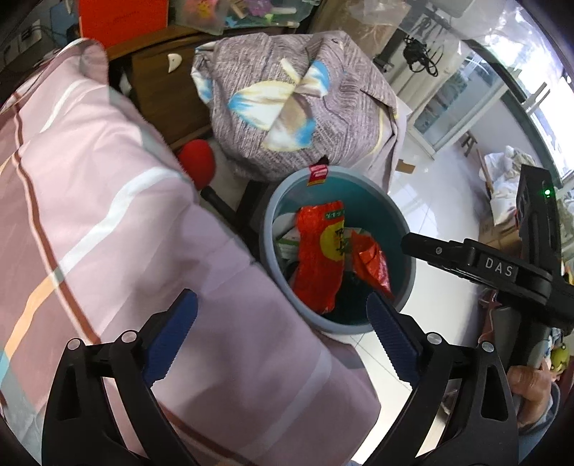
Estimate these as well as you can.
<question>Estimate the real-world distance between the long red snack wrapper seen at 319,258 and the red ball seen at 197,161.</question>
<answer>0.49m</answer>
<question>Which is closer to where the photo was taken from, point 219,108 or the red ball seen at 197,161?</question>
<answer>point 219,108</answer>
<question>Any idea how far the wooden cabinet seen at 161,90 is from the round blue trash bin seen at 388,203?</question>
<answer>0.53m</answer>
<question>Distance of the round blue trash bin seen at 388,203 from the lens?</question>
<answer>0.32m</answer>
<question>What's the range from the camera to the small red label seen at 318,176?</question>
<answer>0.31m</answer>
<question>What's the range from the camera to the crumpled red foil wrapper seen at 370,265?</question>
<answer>0.25m</answer>
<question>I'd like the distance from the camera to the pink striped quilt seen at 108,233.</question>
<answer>0.13m</answer>
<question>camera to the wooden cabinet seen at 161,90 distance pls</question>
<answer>0.38m</answer>
